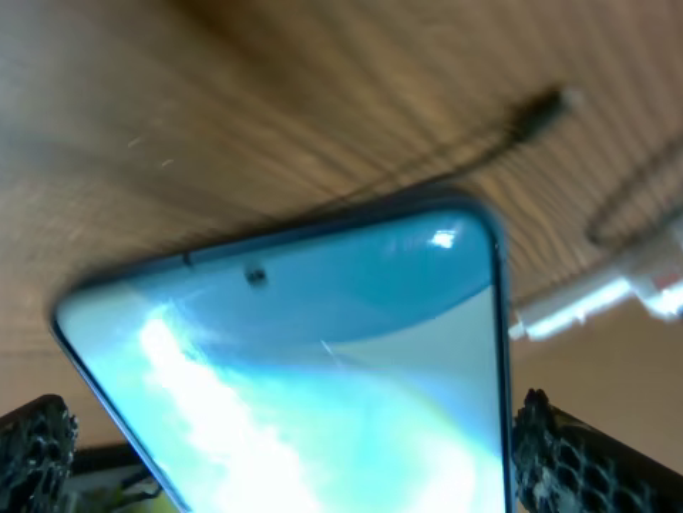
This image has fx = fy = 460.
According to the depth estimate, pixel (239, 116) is 5.2 inches from the camera.
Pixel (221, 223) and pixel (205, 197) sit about 0.7 inches from each other.
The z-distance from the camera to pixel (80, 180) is 5.1 inches.
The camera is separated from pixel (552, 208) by 11.3 inches.
